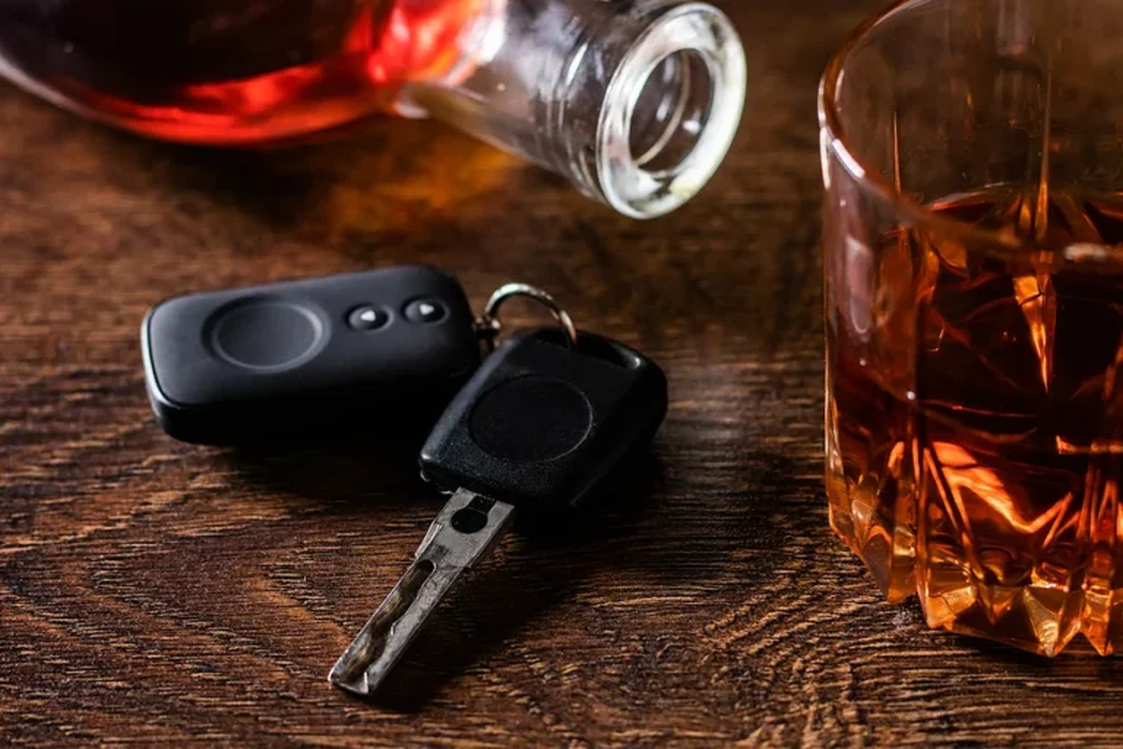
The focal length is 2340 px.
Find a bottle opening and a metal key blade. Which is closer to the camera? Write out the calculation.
Bottle opening: pixel (671, 113), depth ≈ 40.1 cm
Metal key blade: pixel (421, 588), depth ≈ 32.6 cm
Comparison: 32.6 < 40.1
Answer: metal key blade
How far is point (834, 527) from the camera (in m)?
0.338
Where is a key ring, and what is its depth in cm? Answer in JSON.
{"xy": [527, 291], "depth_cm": 36.6}
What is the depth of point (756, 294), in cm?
38.2
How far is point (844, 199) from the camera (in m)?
0.298
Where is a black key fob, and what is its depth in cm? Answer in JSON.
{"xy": [309, 357], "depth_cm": 35.3}
